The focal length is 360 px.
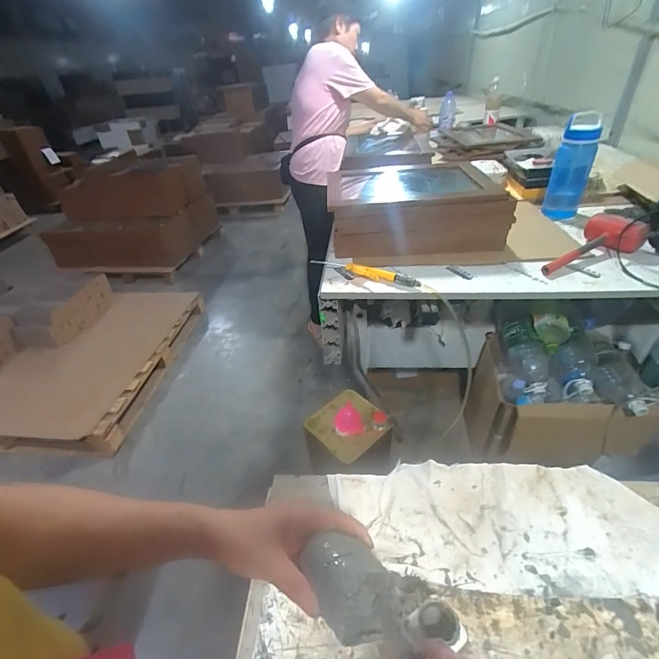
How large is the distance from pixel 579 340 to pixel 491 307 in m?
0.266

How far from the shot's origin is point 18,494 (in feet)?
0.988

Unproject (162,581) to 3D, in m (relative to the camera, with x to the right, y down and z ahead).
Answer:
(-0.543, 0.822, 1.168)

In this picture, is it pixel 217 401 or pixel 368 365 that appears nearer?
pixel 368 365

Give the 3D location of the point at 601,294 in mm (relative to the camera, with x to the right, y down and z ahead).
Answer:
(629, -80, 830)

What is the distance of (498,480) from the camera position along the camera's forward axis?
44.2 centimetres

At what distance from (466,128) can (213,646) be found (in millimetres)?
2513

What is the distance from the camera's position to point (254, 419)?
1702 mm

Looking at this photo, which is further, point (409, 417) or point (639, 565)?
point (409, 417)

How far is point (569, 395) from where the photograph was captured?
3.371 ft

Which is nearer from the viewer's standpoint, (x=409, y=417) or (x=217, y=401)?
(x=409, y=417)

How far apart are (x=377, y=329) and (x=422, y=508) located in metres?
0.934

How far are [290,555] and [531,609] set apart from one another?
0.804 ft

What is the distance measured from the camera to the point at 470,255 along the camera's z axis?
100.2cm

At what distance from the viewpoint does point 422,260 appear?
1005mm

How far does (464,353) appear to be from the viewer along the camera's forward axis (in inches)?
52.37

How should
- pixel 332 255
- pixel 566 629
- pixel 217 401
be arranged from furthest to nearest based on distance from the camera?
pixel 217 401 > pixel 332 255 > pixel 566 629

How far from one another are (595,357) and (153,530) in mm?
1229

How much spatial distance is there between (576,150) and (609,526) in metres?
1.057

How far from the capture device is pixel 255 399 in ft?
5.917

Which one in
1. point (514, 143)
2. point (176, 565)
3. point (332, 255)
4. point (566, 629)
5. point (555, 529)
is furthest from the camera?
point (514, 143)

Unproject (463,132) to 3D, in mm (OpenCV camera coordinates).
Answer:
(748, -1095, 1998)

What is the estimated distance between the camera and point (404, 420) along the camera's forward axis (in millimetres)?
1606
